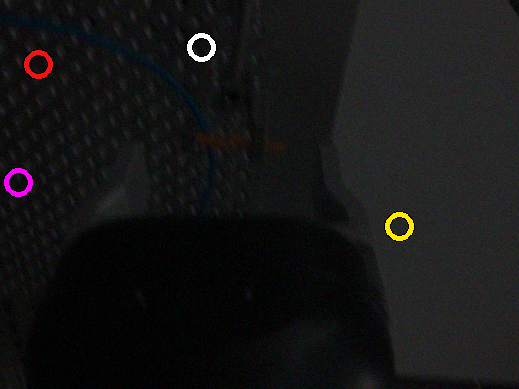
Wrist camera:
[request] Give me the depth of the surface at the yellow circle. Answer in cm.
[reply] Close to 44 cm.
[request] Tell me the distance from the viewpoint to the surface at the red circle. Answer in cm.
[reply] Close to 34 cm.
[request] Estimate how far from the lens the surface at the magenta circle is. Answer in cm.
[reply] Maybe 40 cm.
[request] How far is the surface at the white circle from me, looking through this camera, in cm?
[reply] Somewhere near 33 cm.
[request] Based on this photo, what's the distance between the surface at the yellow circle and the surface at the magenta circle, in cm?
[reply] Estimated: 33 cm.
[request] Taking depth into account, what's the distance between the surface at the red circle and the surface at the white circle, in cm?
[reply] The distance is about 11 cm.
